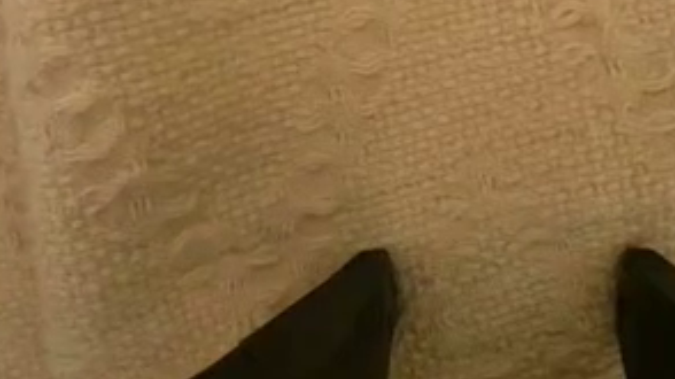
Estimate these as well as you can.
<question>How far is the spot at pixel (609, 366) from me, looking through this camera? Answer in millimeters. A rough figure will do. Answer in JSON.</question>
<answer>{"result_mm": 104}</answer>
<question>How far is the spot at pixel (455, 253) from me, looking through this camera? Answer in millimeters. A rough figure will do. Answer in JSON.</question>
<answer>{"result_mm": 103}</answer>
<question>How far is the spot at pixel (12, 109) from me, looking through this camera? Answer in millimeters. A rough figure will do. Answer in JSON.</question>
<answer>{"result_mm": 106}</answer>
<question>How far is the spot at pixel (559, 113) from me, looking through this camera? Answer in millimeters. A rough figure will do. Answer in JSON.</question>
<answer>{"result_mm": 98}</answer>
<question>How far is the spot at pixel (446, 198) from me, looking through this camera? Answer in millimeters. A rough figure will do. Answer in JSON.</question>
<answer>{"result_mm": 102}</answer>
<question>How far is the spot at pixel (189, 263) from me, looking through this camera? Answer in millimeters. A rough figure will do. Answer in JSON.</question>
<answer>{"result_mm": 108}</answer>
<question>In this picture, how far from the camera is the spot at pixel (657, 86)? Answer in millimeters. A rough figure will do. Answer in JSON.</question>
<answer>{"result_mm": 96}</answer>
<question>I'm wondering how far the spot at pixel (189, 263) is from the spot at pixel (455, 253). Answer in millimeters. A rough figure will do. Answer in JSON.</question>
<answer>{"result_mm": 38}</answer>
